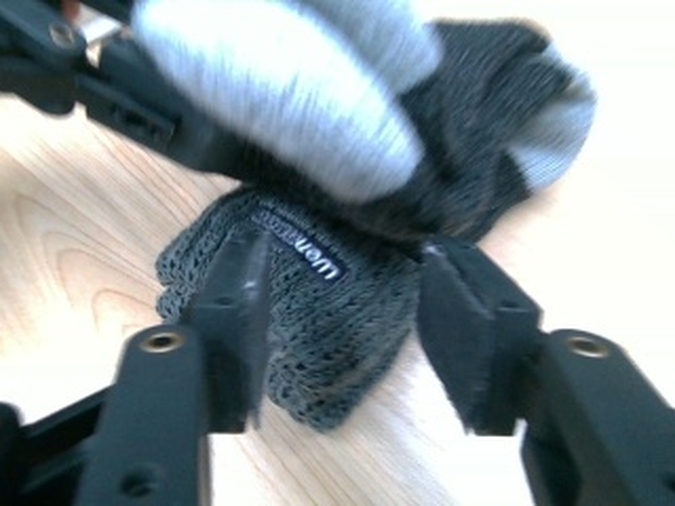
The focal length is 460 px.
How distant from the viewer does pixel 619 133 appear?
220 mm

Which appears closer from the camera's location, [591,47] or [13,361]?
[13,361]

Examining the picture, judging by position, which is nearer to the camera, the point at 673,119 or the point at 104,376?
the point at 104,376

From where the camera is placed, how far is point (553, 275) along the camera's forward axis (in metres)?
0.179

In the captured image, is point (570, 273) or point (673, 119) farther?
point (673, 119)

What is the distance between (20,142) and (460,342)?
24.1cm

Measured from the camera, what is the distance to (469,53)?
162mm

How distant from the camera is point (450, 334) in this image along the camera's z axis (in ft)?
0.288

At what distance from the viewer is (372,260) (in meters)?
0.147

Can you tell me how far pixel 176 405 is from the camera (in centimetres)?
5.6

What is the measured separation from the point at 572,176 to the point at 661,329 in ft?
0.239

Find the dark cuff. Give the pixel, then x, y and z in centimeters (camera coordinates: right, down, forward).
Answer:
(317,306), at (-0.6, 1.6, 13.9)

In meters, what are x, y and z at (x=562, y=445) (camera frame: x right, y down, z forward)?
(0.033, 0.028, 0.069)

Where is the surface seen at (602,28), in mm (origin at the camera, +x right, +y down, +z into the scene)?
(150, -128, 268)

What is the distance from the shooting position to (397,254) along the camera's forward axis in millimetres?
149

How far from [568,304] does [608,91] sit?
0.130m

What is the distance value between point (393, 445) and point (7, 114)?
25.3 centimetres

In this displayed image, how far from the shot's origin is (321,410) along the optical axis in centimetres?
14.3
